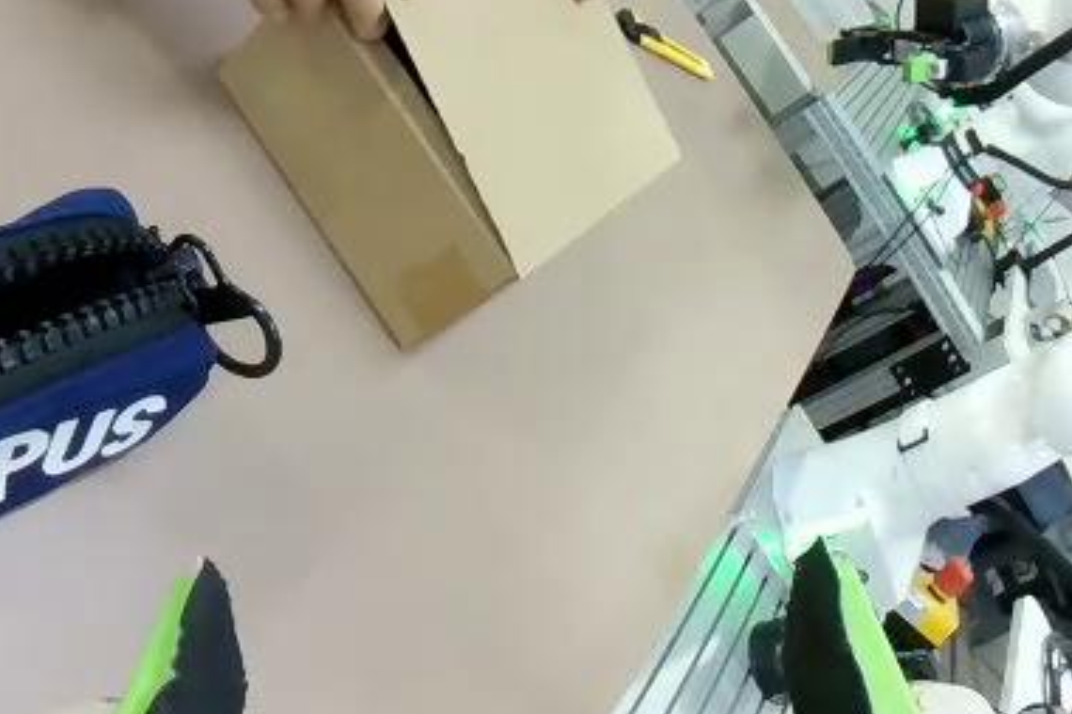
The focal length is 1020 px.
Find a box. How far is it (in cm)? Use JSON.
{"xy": [441, 184], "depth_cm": 47.7}
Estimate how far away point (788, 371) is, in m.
0.826
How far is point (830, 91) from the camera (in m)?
1.856
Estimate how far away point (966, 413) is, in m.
0.863
